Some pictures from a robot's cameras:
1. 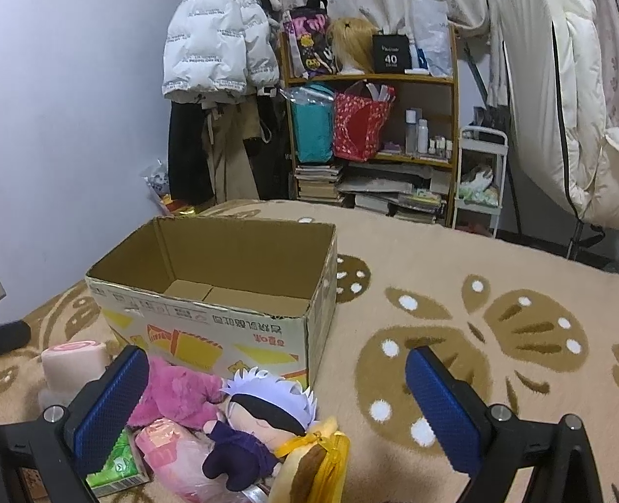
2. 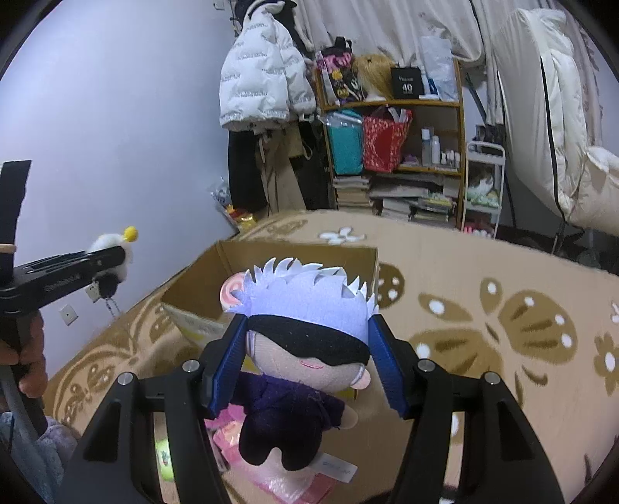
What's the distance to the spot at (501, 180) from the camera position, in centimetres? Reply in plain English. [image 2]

I'd say 80.1 cm.

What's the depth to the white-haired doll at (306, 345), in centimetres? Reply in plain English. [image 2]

About 10.1 cm.

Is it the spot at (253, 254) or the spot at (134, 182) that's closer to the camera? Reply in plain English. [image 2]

That's the spot at (253, 254).

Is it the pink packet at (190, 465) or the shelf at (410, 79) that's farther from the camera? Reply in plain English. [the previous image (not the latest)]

The shelf lies farther out.

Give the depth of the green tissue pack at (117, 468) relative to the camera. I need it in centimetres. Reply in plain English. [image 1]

Somewhere near 15.7 cm.

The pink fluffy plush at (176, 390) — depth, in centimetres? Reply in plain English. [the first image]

Maybe 21.4 cm.

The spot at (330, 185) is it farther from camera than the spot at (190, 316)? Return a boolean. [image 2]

true

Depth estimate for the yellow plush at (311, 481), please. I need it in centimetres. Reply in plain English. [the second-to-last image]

13.9 cm or so.

